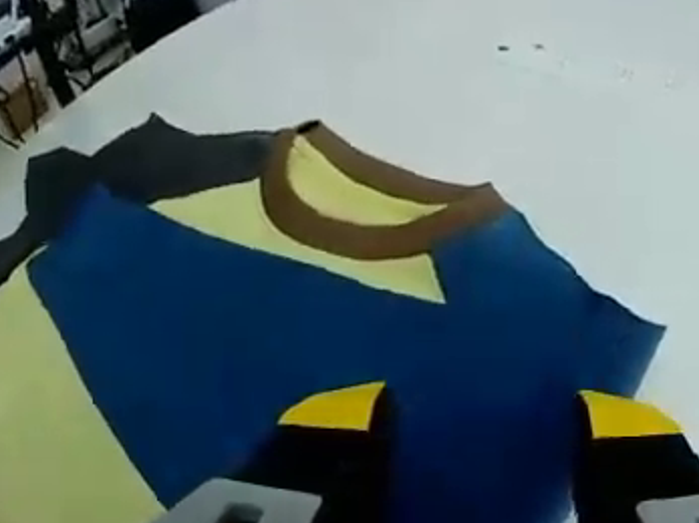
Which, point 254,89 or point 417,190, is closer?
point 417,190

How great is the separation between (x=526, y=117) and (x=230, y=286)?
197 millimetres

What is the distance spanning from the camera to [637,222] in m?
0.17

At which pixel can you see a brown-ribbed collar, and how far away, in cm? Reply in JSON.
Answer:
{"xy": [387, 240], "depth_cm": 19.1}

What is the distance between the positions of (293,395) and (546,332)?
9.8cm

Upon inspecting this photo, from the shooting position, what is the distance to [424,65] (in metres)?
0.30

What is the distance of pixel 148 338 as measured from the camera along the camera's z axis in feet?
0.61

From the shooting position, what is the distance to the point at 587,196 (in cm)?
18.5

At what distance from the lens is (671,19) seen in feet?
1.02

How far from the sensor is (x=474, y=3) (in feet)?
1.26

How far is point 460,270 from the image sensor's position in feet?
0.57

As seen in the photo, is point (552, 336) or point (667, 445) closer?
point (667, 445)

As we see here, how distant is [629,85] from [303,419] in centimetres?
30.4

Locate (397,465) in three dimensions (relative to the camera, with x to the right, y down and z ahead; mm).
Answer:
(12, 68, 129)

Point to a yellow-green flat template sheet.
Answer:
(15, 453)

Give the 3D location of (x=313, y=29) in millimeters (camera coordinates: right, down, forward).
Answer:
(-50, -238, 399)

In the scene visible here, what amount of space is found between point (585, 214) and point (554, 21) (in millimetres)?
271

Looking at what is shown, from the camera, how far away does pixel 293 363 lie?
0.535 ft

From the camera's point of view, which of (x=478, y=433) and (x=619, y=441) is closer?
(x=619, y=441)
